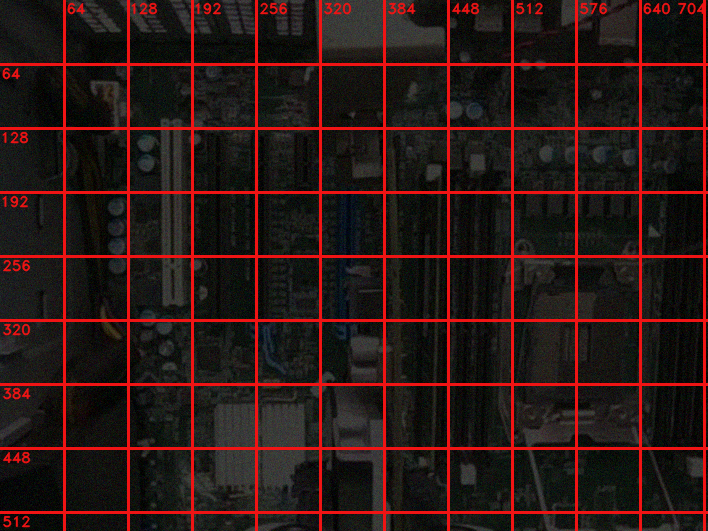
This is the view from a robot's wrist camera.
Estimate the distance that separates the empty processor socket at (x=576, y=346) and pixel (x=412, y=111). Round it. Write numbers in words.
six inches
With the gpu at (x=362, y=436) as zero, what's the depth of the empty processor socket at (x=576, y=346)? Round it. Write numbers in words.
seven inches
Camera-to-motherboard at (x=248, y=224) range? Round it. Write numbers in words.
twelve inches
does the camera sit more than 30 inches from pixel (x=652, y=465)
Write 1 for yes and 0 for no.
0
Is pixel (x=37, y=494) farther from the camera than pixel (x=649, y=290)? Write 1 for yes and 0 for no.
0
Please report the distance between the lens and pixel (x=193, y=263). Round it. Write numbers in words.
twelve inches
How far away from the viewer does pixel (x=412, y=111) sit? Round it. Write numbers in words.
twelve inches
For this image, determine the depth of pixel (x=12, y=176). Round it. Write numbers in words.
nine inches
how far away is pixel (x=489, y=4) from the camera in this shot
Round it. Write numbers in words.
twelve inches
